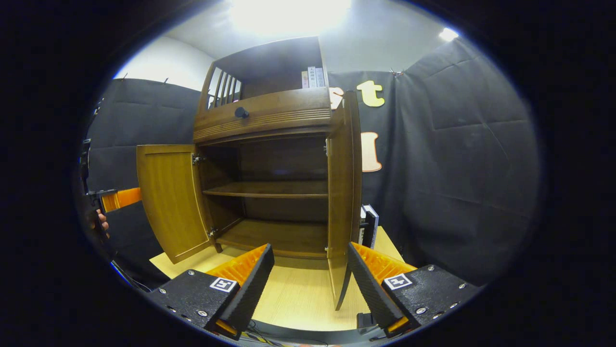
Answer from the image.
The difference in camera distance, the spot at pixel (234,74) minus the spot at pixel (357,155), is 49.4 cm.
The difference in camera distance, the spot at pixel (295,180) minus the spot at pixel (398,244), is -14.5 cm.
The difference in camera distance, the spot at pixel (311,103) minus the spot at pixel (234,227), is -30.2 cm.
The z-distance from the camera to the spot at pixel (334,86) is 101.5 cm.
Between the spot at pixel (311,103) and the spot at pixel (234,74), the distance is 72.4 cm.
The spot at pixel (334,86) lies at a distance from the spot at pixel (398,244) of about 144.8 cm.
